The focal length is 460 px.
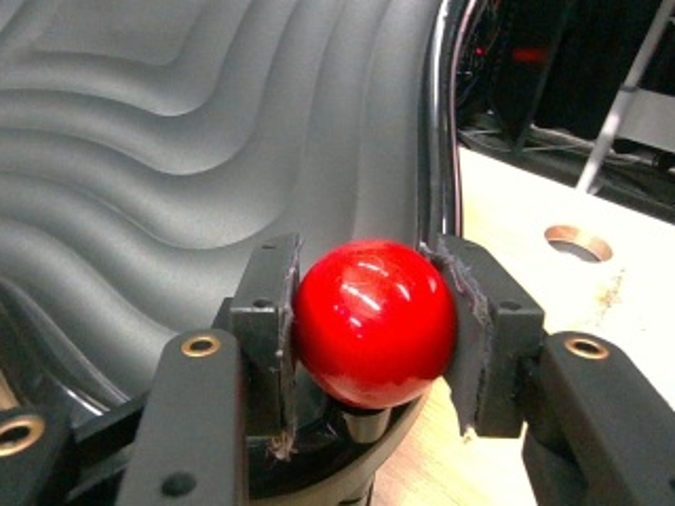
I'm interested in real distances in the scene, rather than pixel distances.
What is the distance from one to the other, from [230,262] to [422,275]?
8.7cm

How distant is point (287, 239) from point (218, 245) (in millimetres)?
65

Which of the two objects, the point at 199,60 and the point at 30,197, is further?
the point at 199,60

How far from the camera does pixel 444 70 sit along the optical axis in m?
0.168

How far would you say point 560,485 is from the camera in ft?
0.207

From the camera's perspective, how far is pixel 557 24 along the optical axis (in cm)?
140.4

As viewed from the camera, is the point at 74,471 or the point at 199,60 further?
the point at 199,60

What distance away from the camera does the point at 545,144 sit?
75.14 inches

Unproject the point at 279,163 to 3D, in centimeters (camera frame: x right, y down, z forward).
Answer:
(-2.3, -3.5, 17.7)

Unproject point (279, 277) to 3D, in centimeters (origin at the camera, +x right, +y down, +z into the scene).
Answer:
(-1.1, 0.4, 8.4)

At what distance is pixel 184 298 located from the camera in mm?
153

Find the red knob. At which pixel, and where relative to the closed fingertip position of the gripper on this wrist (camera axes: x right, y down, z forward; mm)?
(376,321), offset (3, 6, -30)

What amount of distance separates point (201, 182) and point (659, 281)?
0.324 metres

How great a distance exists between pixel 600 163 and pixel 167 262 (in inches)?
65.26

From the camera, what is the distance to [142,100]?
0.657ft

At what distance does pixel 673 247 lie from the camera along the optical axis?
0.366 m

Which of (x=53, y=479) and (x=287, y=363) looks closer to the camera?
(x=53, y=479)

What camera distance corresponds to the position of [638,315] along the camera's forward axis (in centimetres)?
30.2
